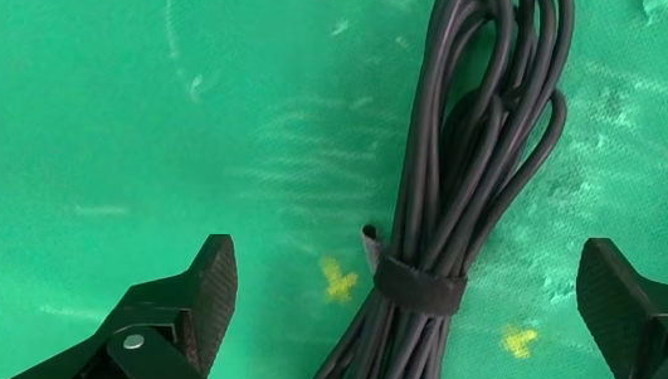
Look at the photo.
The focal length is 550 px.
Is the strap at [419, 286] more than 25 centimeters from where the picture was taken? Format: JSON -> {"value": false}
Camera-to-pixel [244, 144] range in centimetres? Format: JSON -> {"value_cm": 17.9}
Find the depth of pixel [4, 38]. Give it in centimetres. Format: JSON -> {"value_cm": 18.4}
If you measured straight from the strap at [419, 286] to pixel [126, 205] with a ruler, what would you get in centimetres? Format: JSON -> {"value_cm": 10.3}
What is the distance between the camera and pixel [44, 194] in centimetres? Format: JSON -> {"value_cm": 19.5}
whats closer to the camera pixel [128, 68] or pixel [628, 331]
Format: JSON -> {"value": "pixel [628, 331]"}
From where this photo was taken, how far away is pixel [361, 137] in centimetres? Format: JSON -> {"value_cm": 17.2}
depth of pixel [126, 205]
Give it in centimetres. Format: JSON -> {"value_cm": 19.1}
